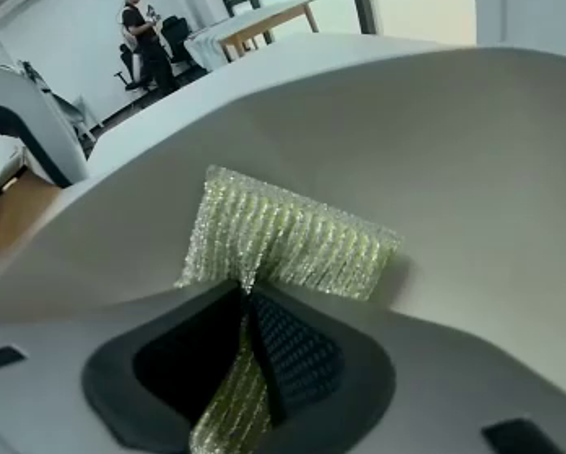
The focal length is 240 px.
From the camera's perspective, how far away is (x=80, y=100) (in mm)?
2890

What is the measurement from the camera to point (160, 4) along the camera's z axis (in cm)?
256.5

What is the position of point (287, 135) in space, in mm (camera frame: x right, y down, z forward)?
(3, -46, 118)

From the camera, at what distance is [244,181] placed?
0.13m

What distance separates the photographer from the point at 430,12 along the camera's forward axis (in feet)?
3.15

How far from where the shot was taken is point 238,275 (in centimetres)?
13.1

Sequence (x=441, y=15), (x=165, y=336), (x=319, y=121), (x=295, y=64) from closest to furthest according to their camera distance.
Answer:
(x=165, y=336), (x=319, y=121), (x=295, y=64), (x=441, y=15)

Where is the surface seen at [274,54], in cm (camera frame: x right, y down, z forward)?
(-1.2, -39.8, 47.9)

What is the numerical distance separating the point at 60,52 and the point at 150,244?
476.8cm

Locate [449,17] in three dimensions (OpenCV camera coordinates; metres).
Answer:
(0.964, -1.049, 0.899)

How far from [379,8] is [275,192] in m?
1.86

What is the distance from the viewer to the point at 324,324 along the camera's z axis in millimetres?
80

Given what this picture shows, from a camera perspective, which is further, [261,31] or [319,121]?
[261,31]

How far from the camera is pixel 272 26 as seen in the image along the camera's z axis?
113.9cm

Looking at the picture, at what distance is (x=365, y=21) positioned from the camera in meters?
1.28

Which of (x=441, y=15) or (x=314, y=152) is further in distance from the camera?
(x=441, y=15)

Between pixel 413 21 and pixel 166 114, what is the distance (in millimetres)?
1594

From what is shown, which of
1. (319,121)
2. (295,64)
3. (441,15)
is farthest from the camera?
(441,15)

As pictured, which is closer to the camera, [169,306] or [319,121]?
[169,306]

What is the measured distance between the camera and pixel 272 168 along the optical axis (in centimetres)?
13.0

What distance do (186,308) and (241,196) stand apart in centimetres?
6.6

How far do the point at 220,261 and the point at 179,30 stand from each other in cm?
423.6

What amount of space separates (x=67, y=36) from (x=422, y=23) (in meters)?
4.68
